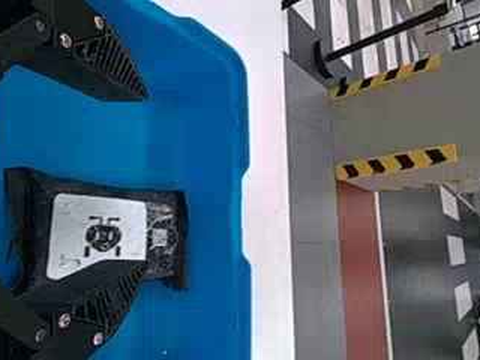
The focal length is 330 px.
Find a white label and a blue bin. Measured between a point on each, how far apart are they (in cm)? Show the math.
White label: at (98, 224), depth: about 23.6 cm
Blue bin: at (176, 146), depth: about 33.3 cm
Gap in the image plane: about 7.4 cm
Depth gap = 33.3 - 23.6 = 9.7 cm
Distance = sqrt(gap in the image plane^2 + depth gap^2) = sqrt(7.4^2 + 9.7^2) = 12.2 cm
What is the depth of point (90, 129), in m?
0.271
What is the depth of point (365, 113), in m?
2.367
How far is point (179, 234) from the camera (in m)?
0.295
